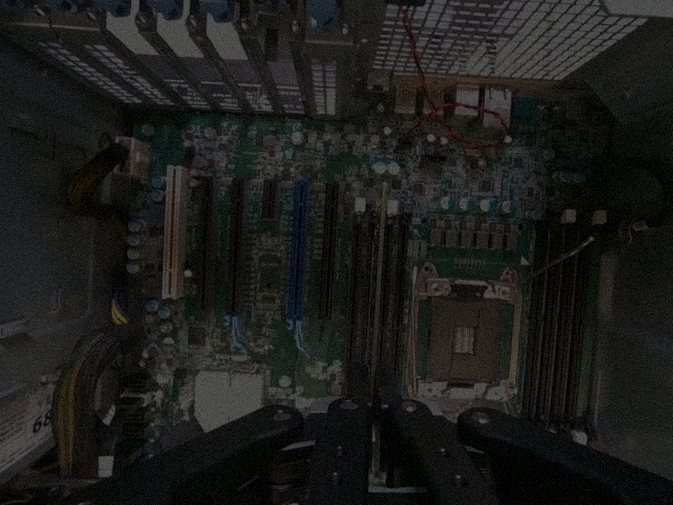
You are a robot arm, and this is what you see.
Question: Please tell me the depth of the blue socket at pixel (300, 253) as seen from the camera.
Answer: 0.268 m

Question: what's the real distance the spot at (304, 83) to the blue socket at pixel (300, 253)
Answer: 0.104 m

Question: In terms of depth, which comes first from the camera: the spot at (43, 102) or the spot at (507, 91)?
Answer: the spot at (43, 102)

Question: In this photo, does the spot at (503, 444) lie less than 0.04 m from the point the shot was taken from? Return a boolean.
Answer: false

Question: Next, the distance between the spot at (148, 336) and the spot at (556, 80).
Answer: 0.301 m

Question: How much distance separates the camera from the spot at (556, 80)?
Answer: 0.239 m

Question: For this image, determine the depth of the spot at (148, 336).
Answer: 0.278 m

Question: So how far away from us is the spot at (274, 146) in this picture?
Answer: 0.274 m

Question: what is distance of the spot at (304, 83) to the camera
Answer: 0.211 m

